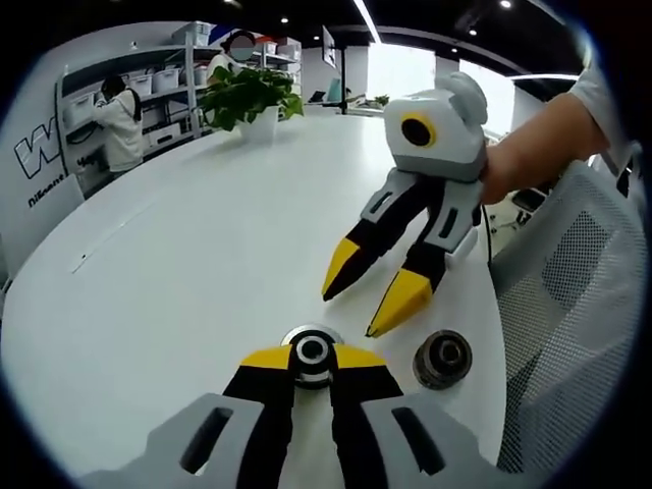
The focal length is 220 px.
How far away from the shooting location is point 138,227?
270mm

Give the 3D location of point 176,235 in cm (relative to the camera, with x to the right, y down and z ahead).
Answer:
(-19.9, -1.6, 24.9)

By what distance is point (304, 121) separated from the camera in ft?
3.626

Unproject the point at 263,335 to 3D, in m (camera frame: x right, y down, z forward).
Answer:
(-0.044, 0.066, 0.150)

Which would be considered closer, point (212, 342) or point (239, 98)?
point (212, 342)

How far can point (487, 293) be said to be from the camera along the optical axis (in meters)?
0.173

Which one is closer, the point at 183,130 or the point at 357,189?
the point at 357,189

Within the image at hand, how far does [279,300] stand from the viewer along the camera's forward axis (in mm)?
176

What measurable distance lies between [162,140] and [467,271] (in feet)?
8.809

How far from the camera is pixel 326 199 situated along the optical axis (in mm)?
315

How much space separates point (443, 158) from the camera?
0.126 m

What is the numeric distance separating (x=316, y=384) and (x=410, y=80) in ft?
18.945

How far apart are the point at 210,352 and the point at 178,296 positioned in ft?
0.241

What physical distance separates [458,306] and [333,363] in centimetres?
14.2

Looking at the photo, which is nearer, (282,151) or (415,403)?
(415,403)

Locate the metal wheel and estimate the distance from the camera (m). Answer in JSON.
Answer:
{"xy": [311, 350], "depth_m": 0.123}

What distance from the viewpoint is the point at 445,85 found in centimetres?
10.6

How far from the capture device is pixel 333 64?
1.526 m
